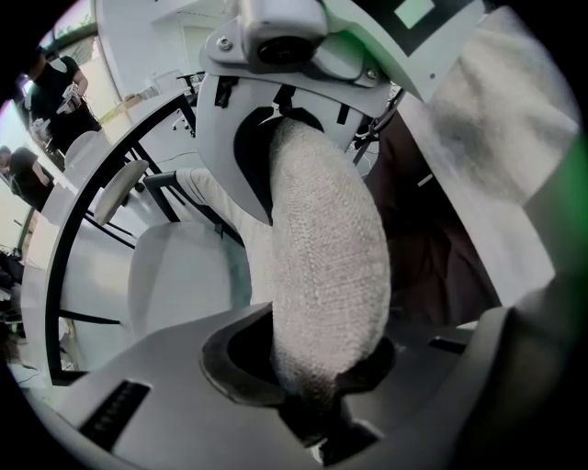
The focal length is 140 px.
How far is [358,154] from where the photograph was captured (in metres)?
0.853

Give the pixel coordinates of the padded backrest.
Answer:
(322, 267)

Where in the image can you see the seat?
[175,276]
